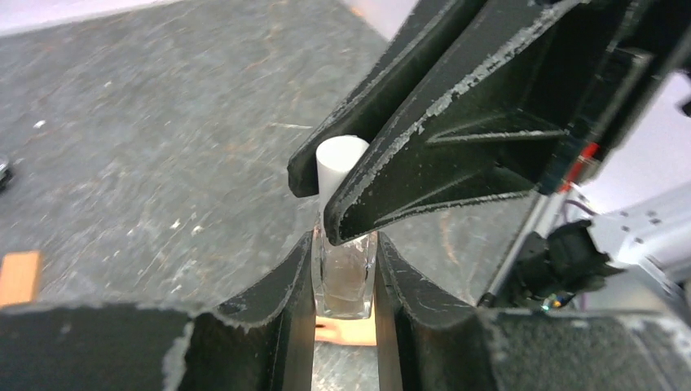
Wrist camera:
Q1. For this image, is pixel (496, 173) less than 300 mm away from the camera?
A1. yes

Q2. Has pixel (545, 62) got more than 80 mm of space between it and the camera?
A2. yes

Q3. Compute the depth of pixel (645, 297) in camera coordinates. I need it in millimeters.
A3. 650

Q4. What distance separates pixel (214, 77) from the camera? I need it in millimeters.
A4. 550

Q5. Compared with pixel (164, 58), is pixel (503, 46) closer to the camera?
A5. yes

Q6. Under 70 mm from the camera, pixel (460, 92)?
A6. no

